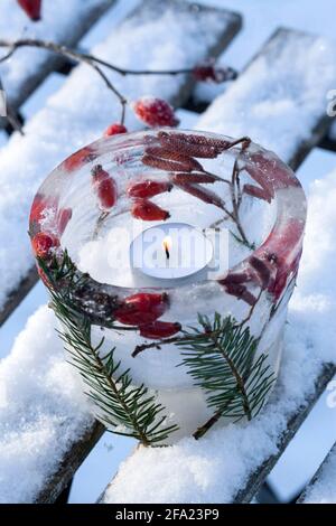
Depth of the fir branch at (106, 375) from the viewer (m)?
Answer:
0.660 meters
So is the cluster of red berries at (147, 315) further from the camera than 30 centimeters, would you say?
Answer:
yes
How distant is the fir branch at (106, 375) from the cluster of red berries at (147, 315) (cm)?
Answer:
4.4 centimeters
